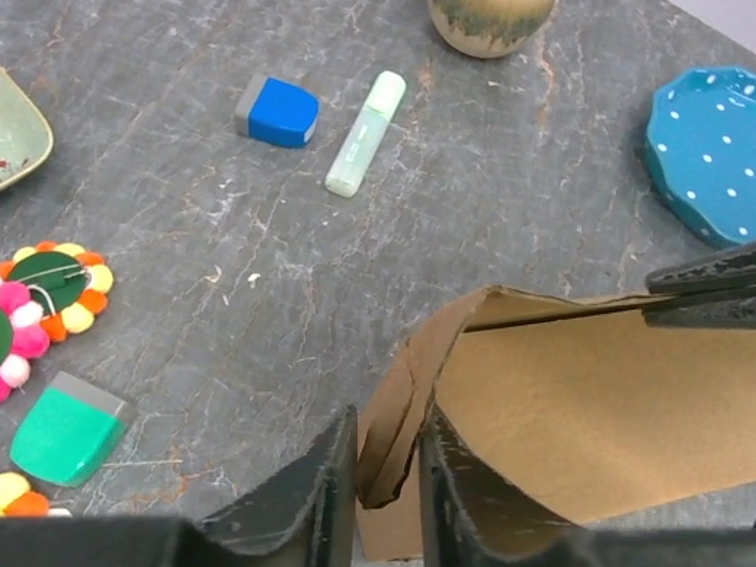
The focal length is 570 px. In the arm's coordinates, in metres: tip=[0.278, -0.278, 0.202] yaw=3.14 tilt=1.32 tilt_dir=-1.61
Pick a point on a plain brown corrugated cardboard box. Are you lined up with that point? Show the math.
Plain brown corrugated cardboard box: pixel (612, 415)
Spot straight below the gripper: (387, 414)
Gap right in the picture ≈ 0.068 m
Gap up in the picture ≈ 0.005 m
Picture right, in the arm's axes = (cos(yaw), sin(yaw)) = (cos(3.14), sin(3.14)) = (-1.000, 0.002)
Picture up, in the arm's axes = (-sin(yaw), cos(yaw)) = (-0.002, -1.000)
Move = gap right × picture right + gap up × picture up = 0.068 × (-1.000, 0.002) + 0.005 × (-0.002, -1.000) = (-0.068, -0.005) m
Goal = tip + move = (0.278, -0.278) + (-0.068, -0.005) = (0.210, -0.283) m
Length of the move = √((-0.068)² + (-0.005)²) = 0.068 m
Lined up (within 0.02 m)? 0.068 ≥ 0.02, so no
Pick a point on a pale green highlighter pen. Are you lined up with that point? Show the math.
Pale green highlighter pen: pixel (348, 170)
Spot straight below the gripper: (387, 414)
Gap right in the picture ≈ -0.007 m
Gap up in the picture ≈ 0.231 m
Picture right, in the arm's axes = (cos(yaw), sin(yaw)) = (cos(3.14), sin(3.14)) = (-1.000, 0.002)
Picture up, in the arm's axes = (-sin(yaw), cos(yaw)) = (-0.002, -1.000)
Move = gap right × picture right + gap up × picture up = -0.007 × (-1.000, 0.002) + 0.231 × (-0.002, -1.000) = (0.007, -0.231) m
Goal = tip + move = (0.278, -0.278) + (0.007, -0.231) = (0.285, -0.509) m
Length of the move = √(0.007² + (-0.231)²) = 0.231 m
Lined up (within 0.02 m)? 0.231 ≥ 0.02, so no
